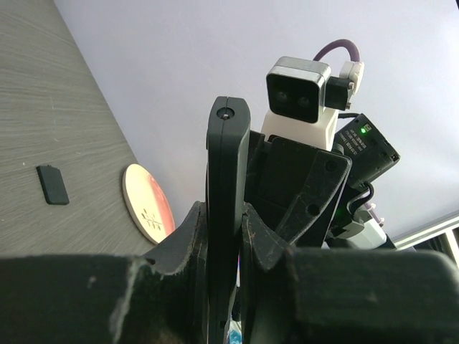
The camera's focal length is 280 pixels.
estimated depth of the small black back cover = 39.1 cm
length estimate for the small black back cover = 5.9 cm
